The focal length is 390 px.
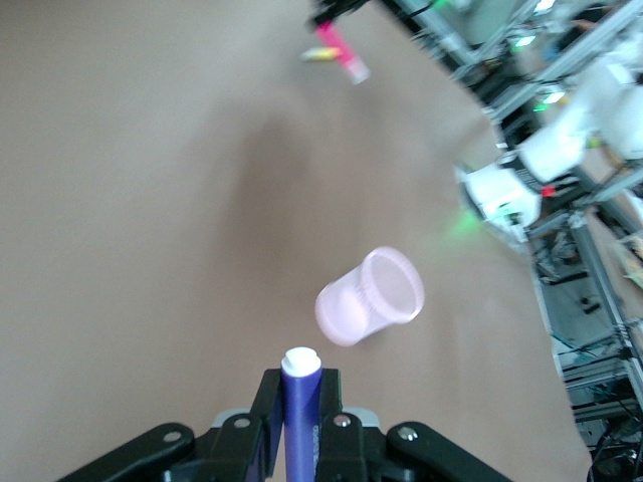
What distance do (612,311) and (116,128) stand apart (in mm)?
1647

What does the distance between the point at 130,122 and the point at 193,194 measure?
115mm

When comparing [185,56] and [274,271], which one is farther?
[185,56]

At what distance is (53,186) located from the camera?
0.37 meters

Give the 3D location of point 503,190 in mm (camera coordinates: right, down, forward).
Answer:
(430, -132, 931)

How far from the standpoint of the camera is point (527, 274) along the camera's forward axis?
3.193 ft

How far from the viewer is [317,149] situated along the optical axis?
0.68m

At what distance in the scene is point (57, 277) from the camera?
33.7cm

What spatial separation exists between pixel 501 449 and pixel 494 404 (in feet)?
0.22

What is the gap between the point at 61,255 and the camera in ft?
1.14

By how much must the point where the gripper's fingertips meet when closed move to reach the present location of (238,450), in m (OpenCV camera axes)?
(-0.013, -0.008, -0.061)

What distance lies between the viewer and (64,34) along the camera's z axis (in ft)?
1.54

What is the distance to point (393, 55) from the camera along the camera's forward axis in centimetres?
119.6

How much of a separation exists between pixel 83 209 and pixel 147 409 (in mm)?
201

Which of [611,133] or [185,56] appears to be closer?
[185,56]

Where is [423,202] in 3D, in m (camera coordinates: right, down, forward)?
(0.208, -0.091, 0.819)

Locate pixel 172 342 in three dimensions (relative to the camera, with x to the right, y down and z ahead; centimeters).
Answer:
(-14.5, 9.3, 36.9)

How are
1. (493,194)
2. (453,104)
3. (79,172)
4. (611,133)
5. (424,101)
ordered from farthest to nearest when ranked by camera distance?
(453,104)
(424,101)
(493,194)
(611,133)
(79,172)

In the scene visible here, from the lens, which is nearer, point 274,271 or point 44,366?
point 44,366

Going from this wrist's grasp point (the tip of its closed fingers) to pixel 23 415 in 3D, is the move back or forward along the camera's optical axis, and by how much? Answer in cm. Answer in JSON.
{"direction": "forward", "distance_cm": 11.6}

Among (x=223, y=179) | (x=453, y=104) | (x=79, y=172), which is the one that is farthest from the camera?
(x=453, y=104)

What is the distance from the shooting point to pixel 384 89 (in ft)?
3.30

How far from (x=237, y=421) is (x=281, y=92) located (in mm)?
671

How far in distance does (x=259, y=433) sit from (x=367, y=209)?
0.58 m

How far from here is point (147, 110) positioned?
488 millimetres

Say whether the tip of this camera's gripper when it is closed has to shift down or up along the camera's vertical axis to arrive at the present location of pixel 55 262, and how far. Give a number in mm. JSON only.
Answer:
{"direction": "up", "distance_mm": 47}

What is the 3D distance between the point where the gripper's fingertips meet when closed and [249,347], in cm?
26.3
